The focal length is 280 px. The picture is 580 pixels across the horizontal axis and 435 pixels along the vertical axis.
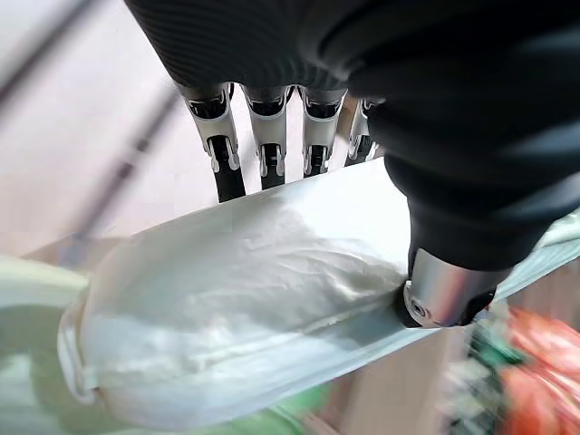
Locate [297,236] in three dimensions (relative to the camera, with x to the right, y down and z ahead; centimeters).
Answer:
(0.1, 0.1, 11.5)

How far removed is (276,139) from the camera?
0.145 meters

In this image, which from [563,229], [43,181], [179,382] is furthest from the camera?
[43,181]

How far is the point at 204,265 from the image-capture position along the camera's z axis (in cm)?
11.2

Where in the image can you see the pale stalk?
(246, 300)

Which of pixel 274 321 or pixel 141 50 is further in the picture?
pixel 141 50

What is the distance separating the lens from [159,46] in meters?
0.070

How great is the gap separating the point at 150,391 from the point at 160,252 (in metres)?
0.051

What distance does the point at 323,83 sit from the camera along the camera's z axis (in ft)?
0.270

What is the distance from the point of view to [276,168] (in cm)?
16.0

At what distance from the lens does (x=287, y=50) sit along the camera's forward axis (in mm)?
63

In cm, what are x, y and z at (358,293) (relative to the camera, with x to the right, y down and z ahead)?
(2.3, 2.2, 10.6)

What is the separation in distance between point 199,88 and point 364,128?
2.96 inches

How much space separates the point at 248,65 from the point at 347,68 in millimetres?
29

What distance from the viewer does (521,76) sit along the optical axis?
0.036m

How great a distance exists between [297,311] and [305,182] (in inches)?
2.26

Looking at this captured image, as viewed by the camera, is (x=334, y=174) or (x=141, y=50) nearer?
(x=334, y=174)

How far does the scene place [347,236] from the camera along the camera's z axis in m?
0.115
